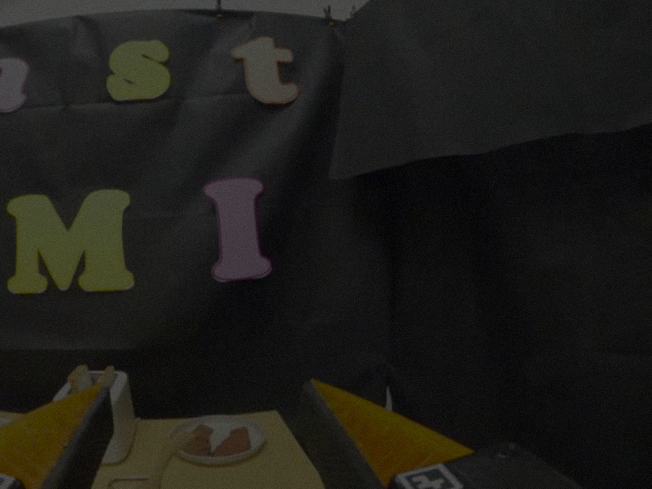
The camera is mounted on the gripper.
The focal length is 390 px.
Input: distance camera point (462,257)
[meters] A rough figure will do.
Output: 0.91 m
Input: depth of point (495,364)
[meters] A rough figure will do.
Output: 0.81 m
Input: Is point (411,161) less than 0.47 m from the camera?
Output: nope
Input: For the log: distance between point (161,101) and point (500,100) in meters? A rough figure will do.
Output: 0.94 m
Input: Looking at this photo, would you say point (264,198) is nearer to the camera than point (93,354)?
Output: nope
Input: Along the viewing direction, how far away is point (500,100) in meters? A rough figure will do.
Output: 0.73 m
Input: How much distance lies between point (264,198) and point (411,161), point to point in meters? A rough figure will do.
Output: 0.42 m
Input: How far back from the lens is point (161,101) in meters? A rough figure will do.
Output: 0.99 m
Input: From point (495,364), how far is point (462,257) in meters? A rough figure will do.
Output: 0.31 m
